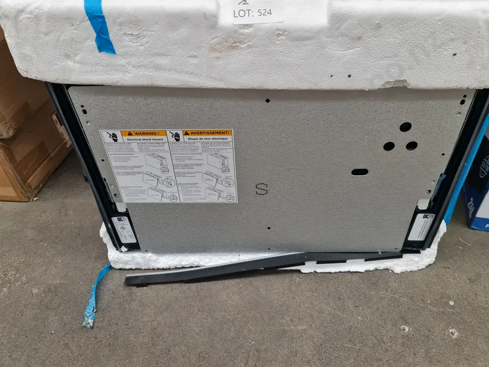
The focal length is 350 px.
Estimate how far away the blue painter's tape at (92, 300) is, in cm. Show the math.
Edges: (106, 265), (86, 327)
Real size ≈ 12.0 cm
Size in pixels = √((106 - 86)² + (327 - 265)²) = 65 px
Depth = focal length · real size / size in pixels = 350 · 12.0 / 65 = 64.6 cm
